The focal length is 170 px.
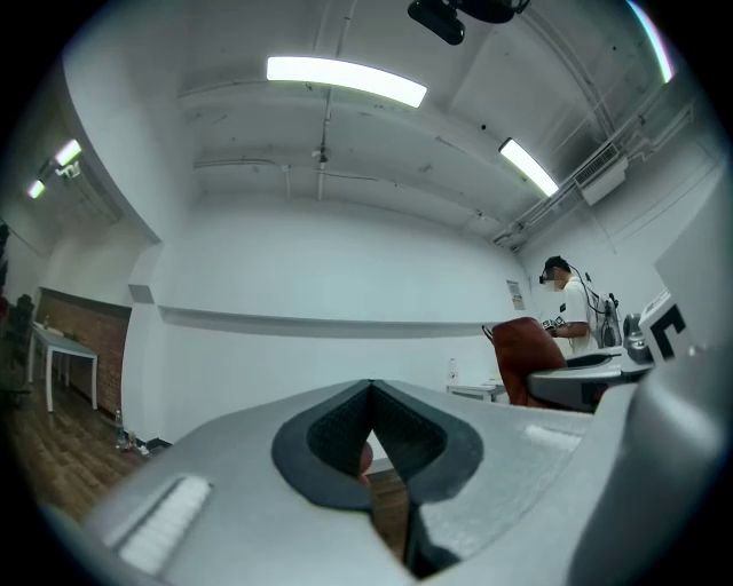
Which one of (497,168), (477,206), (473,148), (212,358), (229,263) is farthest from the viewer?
(477,206)

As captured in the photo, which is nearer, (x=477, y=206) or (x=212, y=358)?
(x=212, y=358)

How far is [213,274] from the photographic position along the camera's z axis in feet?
4.240

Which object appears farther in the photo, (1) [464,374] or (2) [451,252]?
(2) [451,252]

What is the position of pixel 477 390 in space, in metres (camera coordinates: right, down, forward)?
(0.986, 0.893, 1.303)

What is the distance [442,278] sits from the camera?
2.050m

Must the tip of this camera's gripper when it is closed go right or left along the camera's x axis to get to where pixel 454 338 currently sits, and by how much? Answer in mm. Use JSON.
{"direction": "right", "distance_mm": 1039}

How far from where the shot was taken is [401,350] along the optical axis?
5.658ft

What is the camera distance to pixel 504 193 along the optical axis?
2.055 metres

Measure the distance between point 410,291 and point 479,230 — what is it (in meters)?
1.965

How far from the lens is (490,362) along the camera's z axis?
6.599 ft

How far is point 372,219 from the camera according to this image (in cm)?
207.1

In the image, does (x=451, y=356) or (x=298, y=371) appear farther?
(x=451, y=356)

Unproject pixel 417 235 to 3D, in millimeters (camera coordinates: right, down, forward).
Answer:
(648, -782, 2199)

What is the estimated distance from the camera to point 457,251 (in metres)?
2.342

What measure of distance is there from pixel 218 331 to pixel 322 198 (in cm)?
188.2

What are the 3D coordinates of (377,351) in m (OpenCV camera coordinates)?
(0.083, 0.581, 1.652)

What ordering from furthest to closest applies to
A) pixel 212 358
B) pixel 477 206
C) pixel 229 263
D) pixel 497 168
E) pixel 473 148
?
pixel 477 206
pixel 497 168
pixel 473 148
pixel 229 263
pixel 212 358

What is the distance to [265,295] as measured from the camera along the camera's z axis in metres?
1.386

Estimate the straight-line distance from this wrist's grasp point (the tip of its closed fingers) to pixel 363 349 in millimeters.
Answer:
1592

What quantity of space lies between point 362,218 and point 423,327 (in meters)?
1.505

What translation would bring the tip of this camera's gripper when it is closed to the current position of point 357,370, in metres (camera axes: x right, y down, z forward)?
(-0.112, 0.671, 1.429)

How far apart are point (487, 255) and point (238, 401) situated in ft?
12.427

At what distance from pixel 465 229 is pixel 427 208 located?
0.799 metres

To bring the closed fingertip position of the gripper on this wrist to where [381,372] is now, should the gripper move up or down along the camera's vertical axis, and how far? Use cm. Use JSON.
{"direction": "down", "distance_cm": 72.0}

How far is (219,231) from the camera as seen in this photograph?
56.72 inches

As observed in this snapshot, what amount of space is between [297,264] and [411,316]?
49.05 inches
